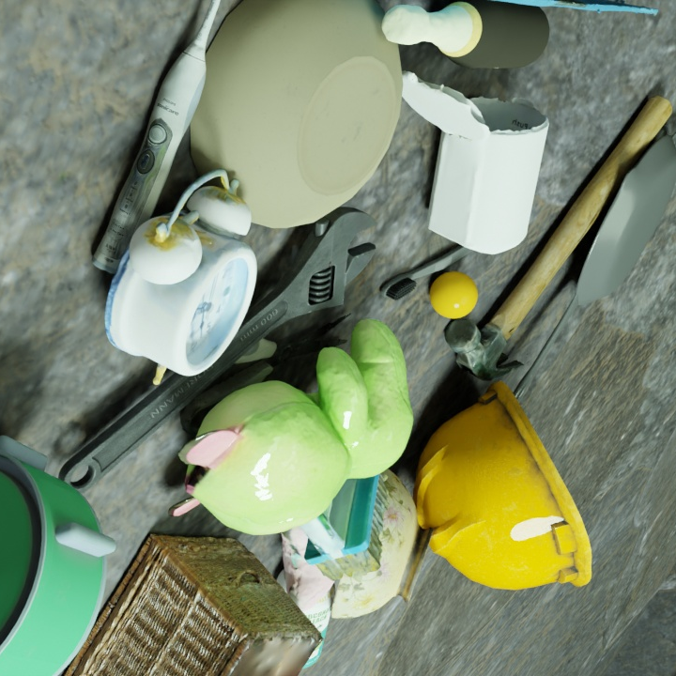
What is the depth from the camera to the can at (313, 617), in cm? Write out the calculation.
Opposite edges: (283, 570), (309, 667)
True size across the view ≈ 9.4 cm
Apparent size = √((309 - 283)² + (667 - 570)²) = 100 px
Focal length ≈ 860 px
Depth = focal length · true size / apparent size = 860 · 9.4 / 100 = 80.8 cm
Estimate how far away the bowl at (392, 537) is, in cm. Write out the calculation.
Opposite edges: (397, 475), (335, 619)
True size across the view ≈ 14.5 cm
Apparent size = √((397 - 335)² + (619 - 475)²) = 157 px
Depth = focal length · true size / apparent size = 860 · 14.5 / 157 = 79.4 cm
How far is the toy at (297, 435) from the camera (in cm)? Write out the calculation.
Opposite edges: (170, 513), (408, 381)
True size across the view ≈ 19.1 cm
Apparent size = √((408 - 170)² + (513 - 381)²) = 272 px
Depth = focal length · true size / apparent size = 860 · 19.1 / 272 = 60.4 cm
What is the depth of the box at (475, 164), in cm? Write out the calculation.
Opposite edges: (405, 73), (516, 245)
True size across the view ≈ 14.6 cm
Apparent size = √((516 - 405)² + (245 - 73)²) = 205 px
Depth = focal length · true size / apparent size = 860 · 14.6 / 205 = 61.2 cm
